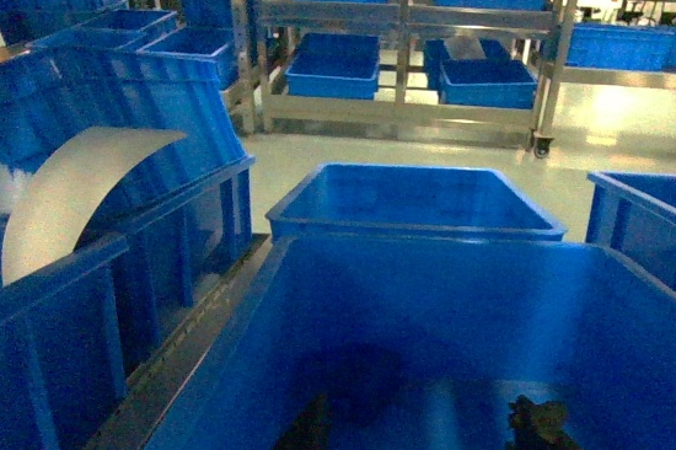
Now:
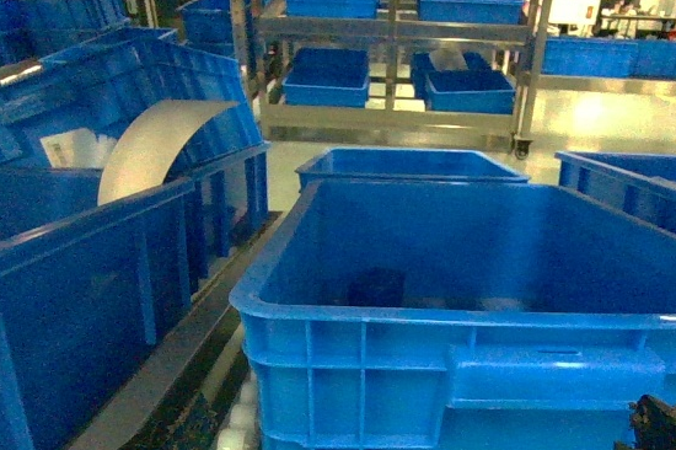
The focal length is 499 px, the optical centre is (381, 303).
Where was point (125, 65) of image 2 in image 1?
[40, 82]
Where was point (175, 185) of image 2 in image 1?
[93, 251]
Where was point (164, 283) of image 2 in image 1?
[79, 380]
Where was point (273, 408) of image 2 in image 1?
out of view
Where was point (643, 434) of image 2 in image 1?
on the gripper
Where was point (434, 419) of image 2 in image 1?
out of view
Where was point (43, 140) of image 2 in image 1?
out of view
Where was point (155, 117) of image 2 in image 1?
[76, 153]
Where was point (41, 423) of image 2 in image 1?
out of view
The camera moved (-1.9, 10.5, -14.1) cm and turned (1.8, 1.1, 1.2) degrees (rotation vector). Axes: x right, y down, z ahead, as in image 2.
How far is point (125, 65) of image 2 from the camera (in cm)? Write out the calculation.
In image 1: (40, 82)
Lens distortion: small
With the camera's turn undone = (40, 82) rotated by (-1.8, -1.1, -1.2) degrees = (26, 105)
Disparity in x = 26 - 125 = -99 px
Pixels from centre = 26 - 381 = -355 px
Depth = (focal length * move right - pixels from centre * move ahead) / disparity = (499 * (-1.9) - (-355) * (-14.1)) / (-99) = (-948.1 - 5005.5) / (-99) = -5953.6 / (-99) = 60.1 cm
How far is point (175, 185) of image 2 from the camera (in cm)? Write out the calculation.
In image 1: (93, 251)
Lens distortion: small
With the camera's turn undone = (93, 251) rotated by (-1.8, -1.1, -1.2) degrees = (80, 272)
Disparity in x = 80 - 175 = -95 px
Pixels from centre = 80 - 381 = -301 px
Depth = (focal length * move right - pixels from centre * move ahead) / disparity = (499 * (-1.9) - (-301) * (-14.1)) / (-95) = (-948.1 - 4244.1) / (-95) = -5192.2 / (-95) = 54.7 cm
